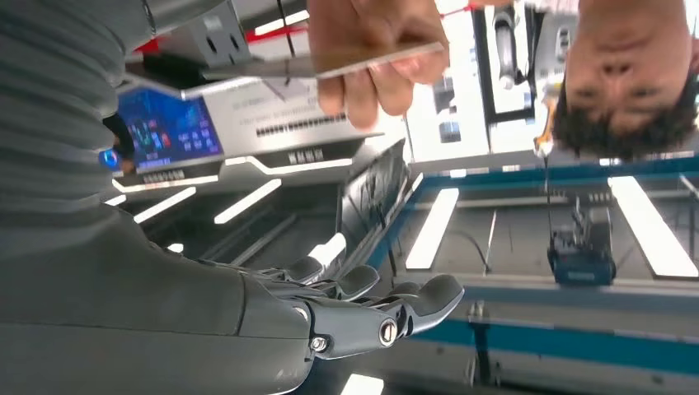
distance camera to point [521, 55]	1.761m
